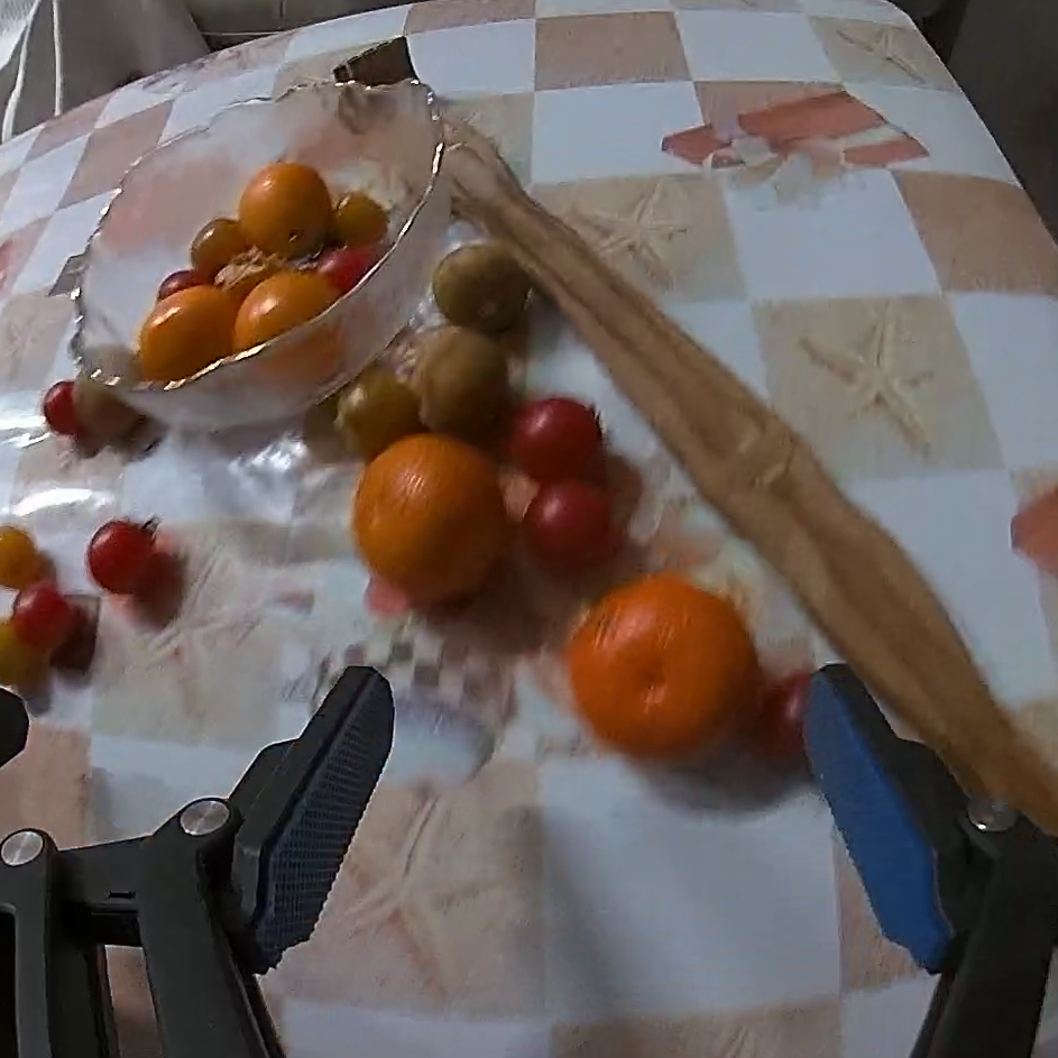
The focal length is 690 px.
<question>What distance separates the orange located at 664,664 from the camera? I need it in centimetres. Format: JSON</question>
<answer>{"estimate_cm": 12.5}</answer>
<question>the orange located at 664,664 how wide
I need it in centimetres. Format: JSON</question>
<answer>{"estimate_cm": 3.8}</answer>
